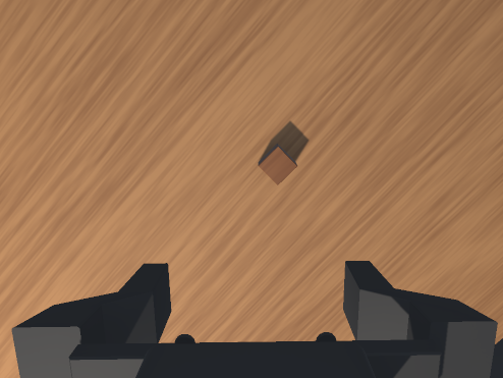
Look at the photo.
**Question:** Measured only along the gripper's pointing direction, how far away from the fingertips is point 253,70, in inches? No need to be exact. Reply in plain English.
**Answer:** 11 inches ahead.

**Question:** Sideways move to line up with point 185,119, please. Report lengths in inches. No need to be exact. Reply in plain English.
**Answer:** Looks like 3 inches left.

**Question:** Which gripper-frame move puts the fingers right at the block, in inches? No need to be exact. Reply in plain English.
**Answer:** About 1 inch right, 0 inches up and 10 inches forward.

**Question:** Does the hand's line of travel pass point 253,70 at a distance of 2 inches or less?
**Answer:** no

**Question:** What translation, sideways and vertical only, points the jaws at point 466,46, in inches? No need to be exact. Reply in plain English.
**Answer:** 8 inches right and 5 inches up in the tool frame.

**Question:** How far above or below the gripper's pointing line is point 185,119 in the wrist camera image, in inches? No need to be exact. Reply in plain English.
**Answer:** Nudge it 2 inches up.

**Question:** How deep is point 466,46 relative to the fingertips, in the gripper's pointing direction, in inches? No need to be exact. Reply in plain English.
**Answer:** Around 11 inches to go.

